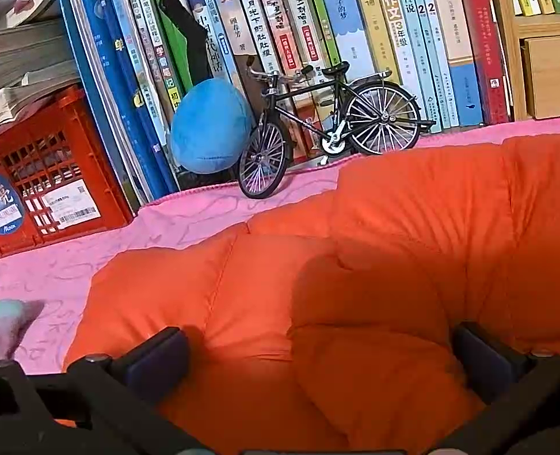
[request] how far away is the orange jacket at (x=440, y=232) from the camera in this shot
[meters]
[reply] around 0.147 m
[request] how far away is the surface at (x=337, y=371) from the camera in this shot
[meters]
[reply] around 0.107 m
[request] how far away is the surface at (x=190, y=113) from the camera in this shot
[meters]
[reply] around 0.323 m
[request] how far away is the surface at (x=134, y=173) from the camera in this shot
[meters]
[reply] around 0.385 m
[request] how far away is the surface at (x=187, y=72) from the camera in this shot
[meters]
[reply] around 0.347 m
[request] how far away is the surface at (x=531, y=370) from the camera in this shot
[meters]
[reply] around 0.089 m
